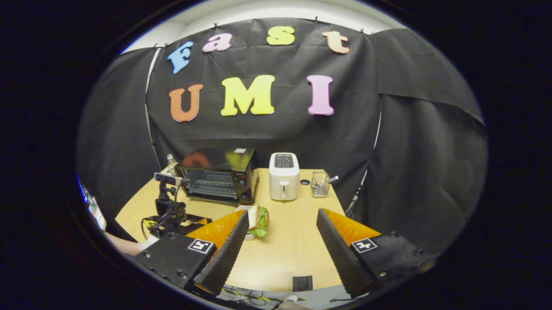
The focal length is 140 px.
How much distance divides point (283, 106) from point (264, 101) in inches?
4.74

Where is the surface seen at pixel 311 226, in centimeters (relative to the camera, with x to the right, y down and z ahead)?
(11.8, 26.6, 40.9)

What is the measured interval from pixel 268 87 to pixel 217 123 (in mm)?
419

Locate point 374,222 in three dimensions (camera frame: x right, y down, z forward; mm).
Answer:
(671, 500, 661)

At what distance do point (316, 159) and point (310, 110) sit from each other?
361 mm

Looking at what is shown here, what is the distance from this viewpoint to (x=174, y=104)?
2.535 ft

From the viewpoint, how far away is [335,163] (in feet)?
2.858

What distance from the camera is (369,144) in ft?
2.580

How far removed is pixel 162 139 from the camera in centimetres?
87.7

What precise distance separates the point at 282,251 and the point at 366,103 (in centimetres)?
98.6

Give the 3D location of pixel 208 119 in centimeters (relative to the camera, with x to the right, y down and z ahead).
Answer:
(-46.4, -29.7, 82.3)

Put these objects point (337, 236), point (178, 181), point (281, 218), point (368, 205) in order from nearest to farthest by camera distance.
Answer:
1. point (337, 236)
2. point (178, 181)
3. point (281, 218)
4. point (368, 205)

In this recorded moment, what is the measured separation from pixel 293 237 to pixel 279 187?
8.78 inches

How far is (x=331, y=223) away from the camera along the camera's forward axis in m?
0.102

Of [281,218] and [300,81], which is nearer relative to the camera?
[281,218]

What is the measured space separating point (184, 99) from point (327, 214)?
112.6 centimetres

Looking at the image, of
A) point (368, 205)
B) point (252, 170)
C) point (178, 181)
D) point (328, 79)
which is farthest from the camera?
point (368, 205)

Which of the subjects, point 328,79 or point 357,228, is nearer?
point 357,228

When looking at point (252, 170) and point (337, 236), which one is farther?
point (252, 170)

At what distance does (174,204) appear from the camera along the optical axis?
21.4 cm

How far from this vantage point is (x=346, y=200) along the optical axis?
985 mm

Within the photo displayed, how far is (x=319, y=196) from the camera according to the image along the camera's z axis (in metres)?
0.547

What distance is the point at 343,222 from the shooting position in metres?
0.101
